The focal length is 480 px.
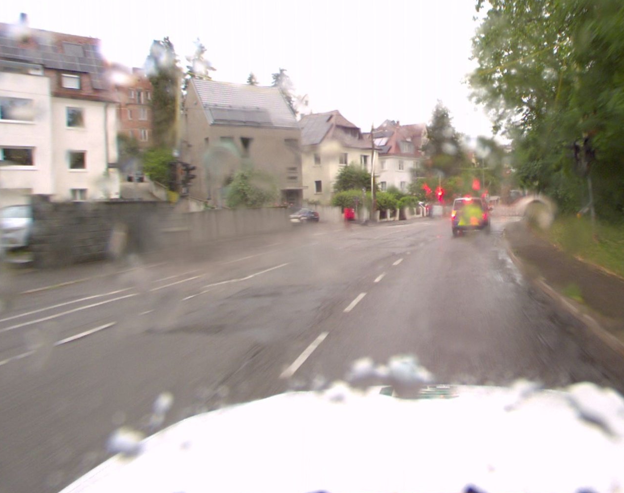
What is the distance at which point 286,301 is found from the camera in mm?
8323

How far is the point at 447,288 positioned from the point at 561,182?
466 inches

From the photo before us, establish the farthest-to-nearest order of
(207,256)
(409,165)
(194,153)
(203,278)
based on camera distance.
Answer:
(409,165) → (194,153) → (207,256) → (203,278)

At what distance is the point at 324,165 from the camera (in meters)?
52.3

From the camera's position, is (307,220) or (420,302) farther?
(307,220)

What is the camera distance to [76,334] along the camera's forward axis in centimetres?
695

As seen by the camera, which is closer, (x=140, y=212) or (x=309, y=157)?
(x=140, y=212)

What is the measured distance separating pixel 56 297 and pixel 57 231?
15.5ft

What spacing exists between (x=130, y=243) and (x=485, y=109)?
23.3 meters

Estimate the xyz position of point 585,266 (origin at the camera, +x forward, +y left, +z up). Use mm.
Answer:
(9420, -5948, -461)

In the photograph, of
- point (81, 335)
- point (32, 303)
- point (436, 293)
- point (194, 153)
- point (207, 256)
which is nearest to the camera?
point (81, 335)

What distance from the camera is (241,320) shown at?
23.4 feet

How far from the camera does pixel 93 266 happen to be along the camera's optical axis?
1440cm

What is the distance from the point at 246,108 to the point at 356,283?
3644cm

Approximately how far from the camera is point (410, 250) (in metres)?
16.1

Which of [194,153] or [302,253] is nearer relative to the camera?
[302,253]

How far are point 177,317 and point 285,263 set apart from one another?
653 cm

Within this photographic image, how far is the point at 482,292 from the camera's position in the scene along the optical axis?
7.93 metres

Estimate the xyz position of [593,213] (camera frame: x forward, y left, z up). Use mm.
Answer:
(14031, -9214, 1003)

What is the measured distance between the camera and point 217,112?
4161 cm

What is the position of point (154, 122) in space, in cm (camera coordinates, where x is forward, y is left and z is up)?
(7213, 2106, 1750)

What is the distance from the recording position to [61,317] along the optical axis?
8.10 metres

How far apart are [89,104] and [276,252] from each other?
2712 cm
